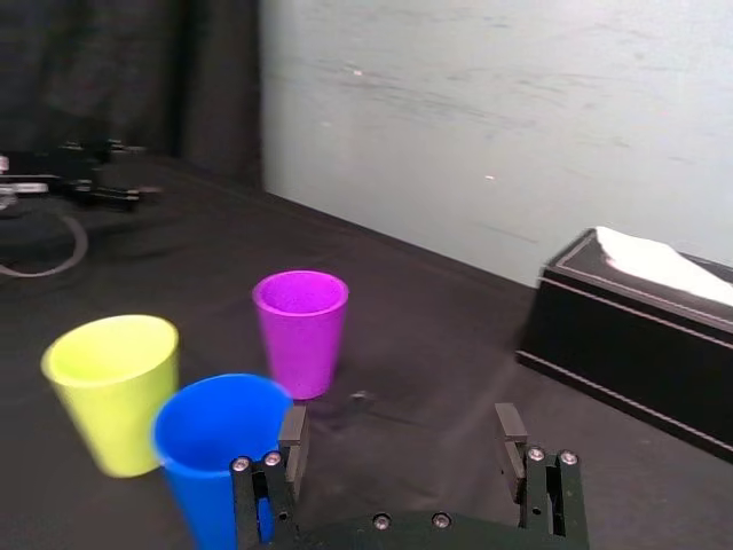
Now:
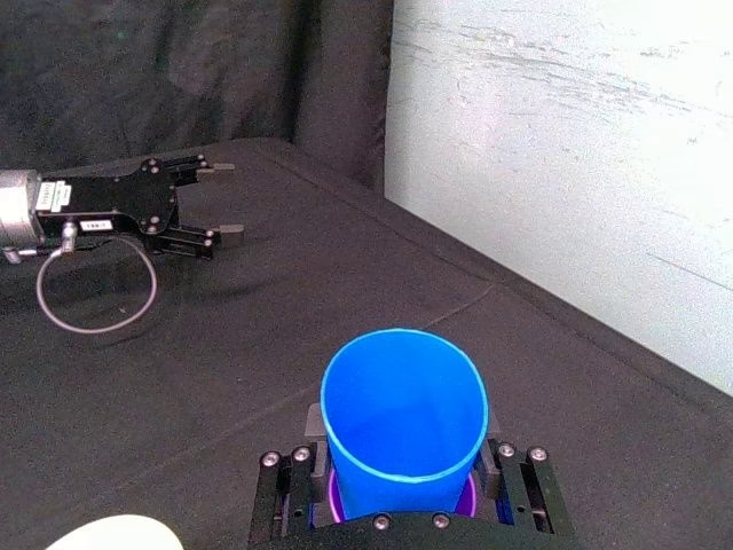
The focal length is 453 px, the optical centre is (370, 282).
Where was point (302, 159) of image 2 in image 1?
[191, 169]
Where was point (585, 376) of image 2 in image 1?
[426, 280]
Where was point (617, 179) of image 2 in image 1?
[446, 169]
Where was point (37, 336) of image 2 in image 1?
out of view
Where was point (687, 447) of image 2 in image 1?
[488, 306]
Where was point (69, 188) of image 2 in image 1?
[6, 158]
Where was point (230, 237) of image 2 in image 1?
[151, 198]
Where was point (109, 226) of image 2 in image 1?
[42, 188]
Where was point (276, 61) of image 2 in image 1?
[158, 87]
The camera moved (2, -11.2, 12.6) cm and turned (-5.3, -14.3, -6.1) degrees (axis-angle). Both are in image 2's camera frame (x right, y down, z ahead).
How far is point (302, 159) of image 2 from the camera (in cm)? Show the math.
In image 1: (191, 169)
Lens distortion: small
With the camera's turn undone = (191, 169) rotated by (5.3, 14.3, 6.1) degrees = (323, 119)
Parallax in y = 119 - 159 = -40 px
Pixels from centre = 119 - 282 = -163 px
Depth = (focal length · move down - pixels from centre · move ahead) / parallax = (453 · (-11.2) - (-163) · 12.6) / (-40) = (-5073.6 - (-2053.8)) / (-40) = -3019.8 / (-40) = 75.5 cm
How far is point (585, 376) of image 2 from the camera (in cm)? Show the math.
In image 1: (426, 280)
Lens distortion: small
With the camera's turn undone = (426, 280) rotated by (5.3, 14.3, 6.1) degrees = (550, 249)
Parallax in y = 249 - 376 = -127 px
Pixels from centre = 249 - 282 = -33 px
Depth = (focal length · move down - pixels from centre · move ahead) / parallax = (453 · (-11.2) - (-33) · 12.6) / (-127) = (-5073.6 - (-415.8)) / (-127) = -4657.8 / (-127) = 36.7 cm
